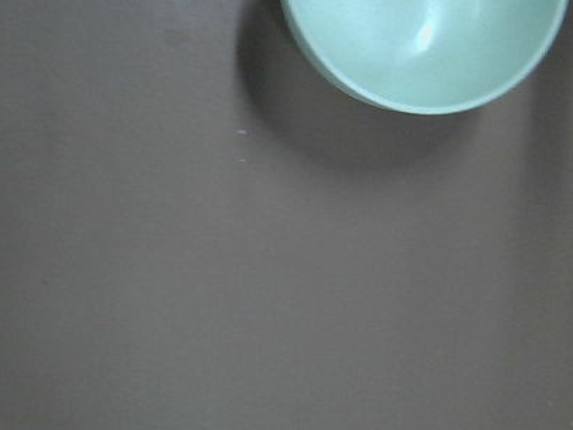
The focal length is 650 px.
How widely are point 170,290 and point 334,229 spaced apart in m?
0.089

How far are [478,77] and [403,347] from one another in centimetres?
14.1

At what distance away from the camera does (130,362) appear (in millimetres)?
313

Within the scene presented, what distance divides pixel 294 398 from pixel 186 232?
102mm

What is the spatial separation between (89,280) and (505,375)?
0.227 meters

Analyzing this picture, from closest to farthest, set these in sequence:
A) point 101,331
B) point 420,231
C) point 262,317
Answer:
1. point 101,331
2. point 262,317
3. point 420,231

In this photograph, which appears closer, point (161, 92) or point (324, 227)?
point (161, 92)

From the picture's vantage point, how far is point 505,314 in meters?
0.364

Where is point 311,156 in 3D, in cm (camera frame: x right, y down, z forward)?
(1.3, -3.0, 33.5)

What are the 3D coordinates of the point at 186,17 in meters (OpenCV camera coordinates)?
(-0.049, -0.096, 0.318)

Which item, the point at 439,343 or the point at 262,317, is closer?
the point at 262,317

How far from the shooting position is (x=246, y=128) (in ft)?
1.071

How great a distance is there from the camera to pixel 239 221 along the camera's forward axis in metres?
0.326

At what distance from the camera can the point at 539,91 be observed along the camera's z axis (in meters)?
0.368

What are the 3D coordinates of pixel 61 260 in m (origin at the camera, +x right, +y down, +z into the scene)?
(-0.108, 0.022, 0.304)

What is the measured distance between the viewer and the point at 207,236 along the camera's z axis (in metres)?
0.322

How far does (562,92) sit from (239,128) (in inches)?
7.07

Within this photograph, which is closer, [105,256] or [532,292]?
[105,256]

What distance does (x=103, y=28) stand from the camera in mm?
308

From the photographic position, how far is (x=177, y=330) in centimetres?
31.9

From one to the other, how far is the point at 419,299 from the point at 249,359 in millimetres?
95

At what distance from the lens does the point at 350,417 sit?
34.2cm

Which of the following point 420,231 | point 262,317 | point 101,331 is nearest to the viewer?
point 101,331
